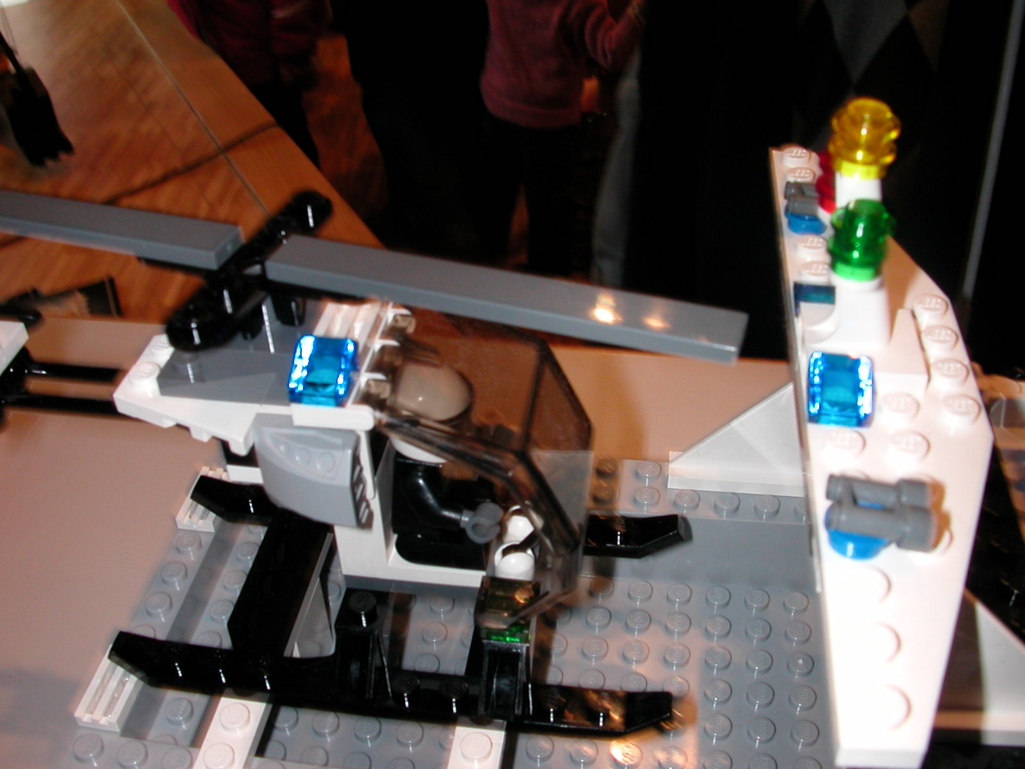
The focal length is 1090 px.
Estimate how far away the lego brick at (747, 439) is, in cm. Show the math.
Edges: (668, 463), (801, 463)
Real span ≈ 2.6 cm
Apparent span = 801 − 668 = 133 px
Distance = focal length × real span / apparent span = 1090 × 2.6 / 133 = 21.3 cm
